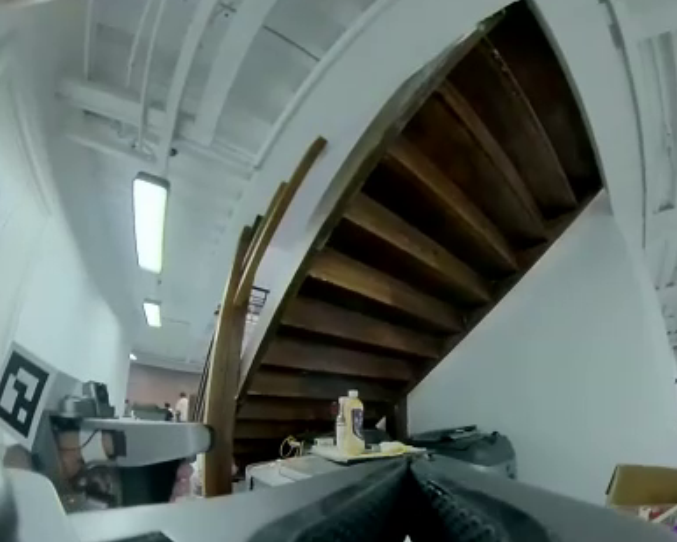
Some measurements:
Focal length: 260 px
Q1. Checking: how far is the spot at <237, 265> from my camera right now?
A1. 1.76 m

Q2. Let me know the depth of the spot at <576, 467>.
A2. 0.75 m

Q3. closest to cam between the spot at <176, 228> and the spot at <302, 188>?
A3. The spot at <302, 188>

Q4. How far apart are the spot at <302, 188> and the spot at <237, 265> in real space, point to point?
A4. 0.64 m

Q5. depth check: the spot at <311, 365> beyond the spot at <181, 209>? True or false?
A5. False

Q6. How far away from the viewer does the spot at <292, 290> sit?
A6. 1.15 m

